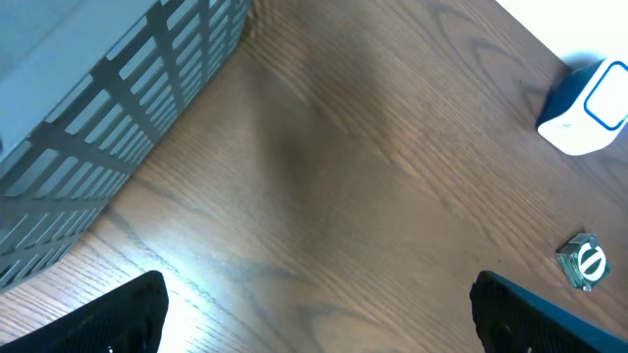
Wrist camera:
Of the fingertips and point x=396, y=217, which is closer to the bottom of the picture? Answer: the fingertips
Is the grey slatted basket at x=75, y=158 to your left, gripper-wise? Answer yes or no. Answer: yes
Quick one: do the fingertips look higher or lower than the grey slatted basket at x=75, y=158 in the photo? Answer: lower
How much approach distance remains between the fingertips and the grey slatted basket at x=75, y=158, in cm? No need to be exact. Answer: about 10 cm
